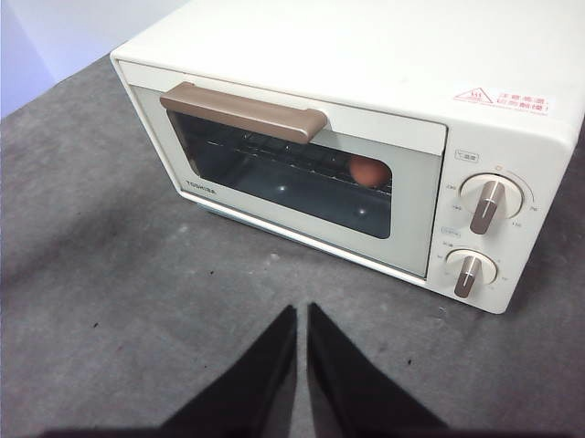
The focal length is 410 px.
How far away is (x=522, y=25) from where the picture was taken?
0.971 ft

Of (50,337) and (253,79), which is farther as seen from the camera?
(50,337)

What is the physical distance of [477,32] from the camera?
298mm

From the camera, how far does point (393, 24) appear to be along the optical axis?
12.81 inches

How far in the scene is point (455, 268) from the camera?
32.0 cm

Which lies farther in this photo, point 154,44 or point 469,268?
point 154,44

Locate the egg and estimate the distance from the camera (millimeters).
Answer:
(367, 170), 329 millimeters

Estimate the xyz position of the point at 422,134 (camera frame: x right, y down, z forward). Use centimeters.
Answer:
(7.5, -5.1, 25.3)

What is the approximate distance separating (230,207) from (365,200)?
0.150 meters

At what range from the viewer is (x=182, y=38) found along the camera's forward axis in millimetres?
362

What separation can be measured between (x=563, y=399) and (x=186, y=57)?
399mm

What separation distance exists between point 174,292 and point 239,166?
0.581 feet

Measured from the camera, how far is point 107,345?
39.6cm

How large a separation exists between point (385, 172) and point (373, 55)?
0.276 feet

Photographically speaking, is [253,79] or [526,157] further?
[253,79]

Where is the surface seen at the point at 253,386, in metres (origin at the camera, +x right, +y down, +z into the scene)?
(-0.009, 0.032, 0.077)

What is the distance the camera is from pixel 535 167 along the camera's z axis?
23.0 centimetres

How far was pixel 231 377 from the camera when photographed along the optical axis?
8.1cm
